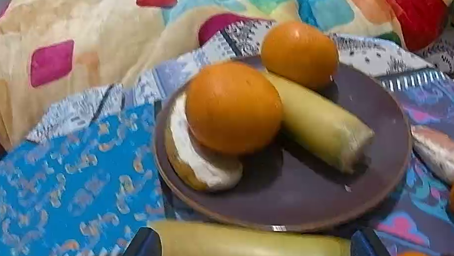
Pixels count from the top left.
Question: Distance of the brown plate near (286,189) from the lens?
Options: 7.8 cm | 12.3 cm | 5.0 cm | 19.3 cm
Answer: 19.3 cm

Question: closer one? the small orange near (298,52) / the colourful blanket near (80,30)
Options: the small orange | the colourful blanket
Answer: the small orange

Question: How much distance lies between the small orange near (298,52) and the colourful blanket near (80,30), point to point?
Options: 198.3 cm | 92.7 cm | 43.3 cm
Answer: 43.3 cm

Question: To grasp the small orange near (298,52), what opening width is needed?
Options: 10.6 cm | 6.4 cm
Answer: 6.4 cm

